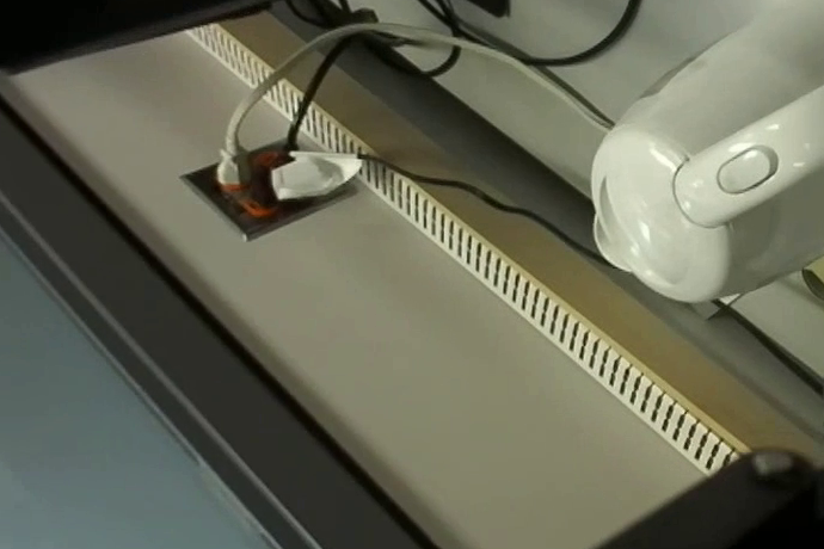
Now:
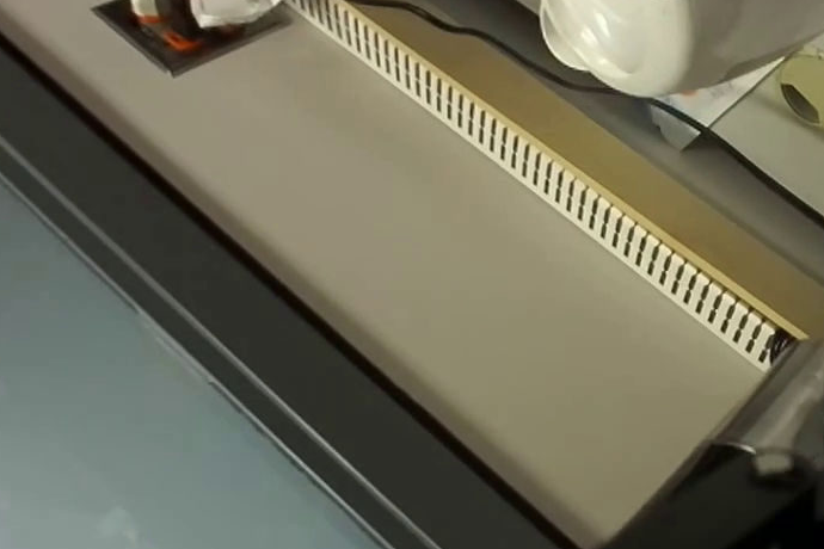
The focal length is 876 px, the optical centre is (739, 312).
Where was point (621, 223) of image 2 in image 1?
[651, 392]
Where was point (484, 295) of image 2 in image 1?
[518, 455]
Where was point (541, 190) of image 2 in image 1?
[577, 356]
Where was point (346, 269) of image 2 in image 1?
[392, 426]
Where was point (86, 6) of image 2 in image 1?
[175, 174]
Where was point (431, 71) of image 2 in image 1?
[483, 243]
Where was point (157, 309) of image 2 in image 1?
[212, 459]
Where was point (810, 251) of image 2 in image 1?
out of view
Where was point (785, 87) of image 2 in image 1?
[805, 272]
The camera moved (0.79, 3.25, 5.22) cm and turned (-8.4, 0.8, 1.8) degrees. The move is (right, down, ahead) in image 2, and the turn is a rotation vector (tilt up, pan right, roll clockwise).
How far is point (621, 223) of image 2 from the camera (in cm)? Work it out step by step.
Same point in image 1: (651, 392)
Lens distortion: small
Corrected for the turn = (651, 392) rotated by (8.4, -0.8, -1.8) degrees = (639, 266)
Parallax in y = 266 - 223 = 43 px
Pixels from centre = 266 - 312 = -46 px
Depth = (focal length * move down - pixels from centre * move ahead) / parallax = (876 * 3.25 - (-46) * 5.22) / 43 = (2847 - (-240.12)) / 43 = 3087.12 / 43 = 71.8 cm
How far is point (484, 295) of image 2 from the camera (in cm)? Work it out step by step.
Same point in image 1: (518, 455)
Lens distortion: small
Corrected for the turn = (518, 455) rotated by (8.4, -0.8, -1.8) degrees = (511, 333)
Parallax in y = 333 - 295 = 38 px
Pixels from centre = 333 - 312 = 21 px
Depth = (focal length * move down - pixels from centre * move ahead) / parallax = (876 * 3.25 - 21 * 5.22) / 38 = (2847 - 109.62) / 38 = 2737.38 / 38 = 72.0 cm
